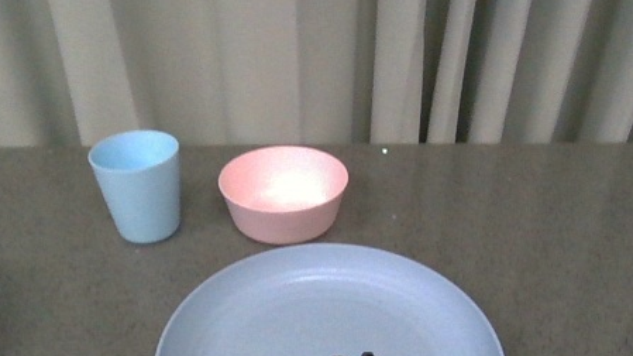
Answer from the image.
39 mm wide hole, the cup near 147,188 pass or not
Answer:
No.
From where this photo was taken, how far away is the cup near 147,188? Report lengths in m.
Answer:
0.464
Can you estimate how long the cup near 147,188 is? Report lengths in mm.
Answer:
101
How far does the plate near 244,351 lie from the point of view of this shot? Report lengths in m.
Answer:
0.385
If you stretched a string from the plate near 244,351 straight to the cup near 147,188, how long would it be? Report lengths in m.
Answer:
0.168
